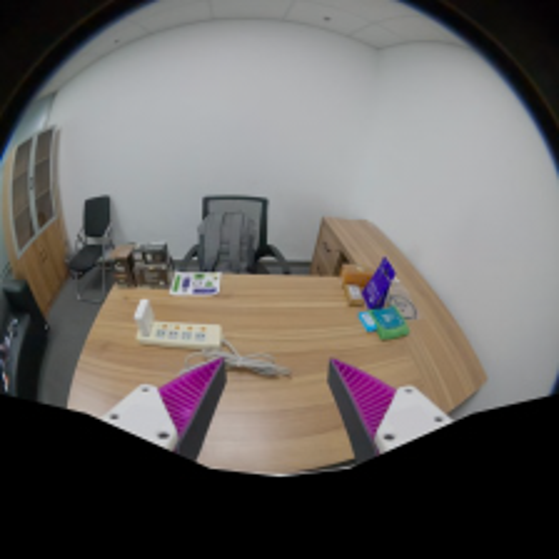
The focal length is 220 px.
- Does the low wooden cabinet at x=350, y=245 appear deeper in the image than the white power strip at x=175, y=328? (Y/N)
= Y.
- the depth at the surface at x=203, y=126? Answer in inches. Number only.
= 50.8
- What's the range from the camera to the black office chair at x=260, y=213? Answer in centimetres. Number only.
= 131.7
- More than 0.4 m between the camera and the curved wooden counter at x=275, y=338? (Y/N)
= Y.
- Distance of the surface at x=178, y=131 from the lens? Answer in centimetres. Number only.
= 126.7
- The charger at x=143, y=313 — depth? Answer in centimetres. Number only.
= 51.1
